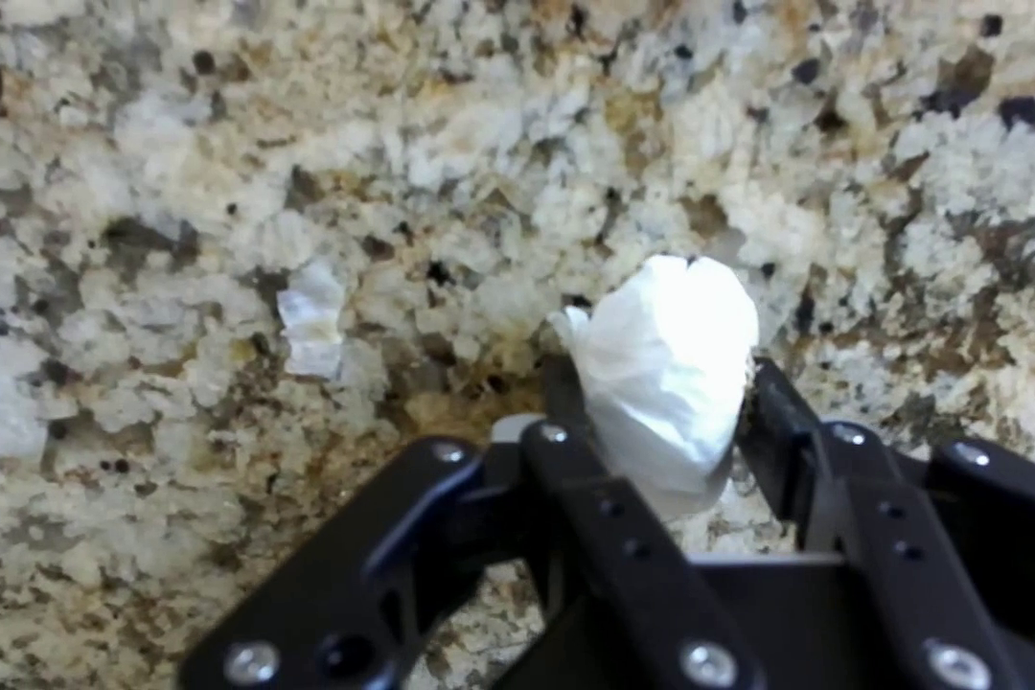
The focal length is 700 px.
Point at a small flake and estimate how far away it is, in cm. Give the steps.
Position in the image: (311, 321)
Edges: (311, 261), (311, 376)
Apparent size = 376 − 261 = 115 px
Real size ≈ 2.8 cm
Distance from the camera = focal length × real size / apparent size = 700 × 2.8 / 115 = 17.0 cm
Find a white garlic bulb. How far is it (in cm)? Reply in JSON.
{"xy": [669, 364], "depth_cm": 13.1}
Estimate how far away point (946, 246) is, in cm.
17.0
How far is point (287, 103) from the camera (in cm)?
15.2
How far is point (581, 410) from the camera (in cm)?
13.8
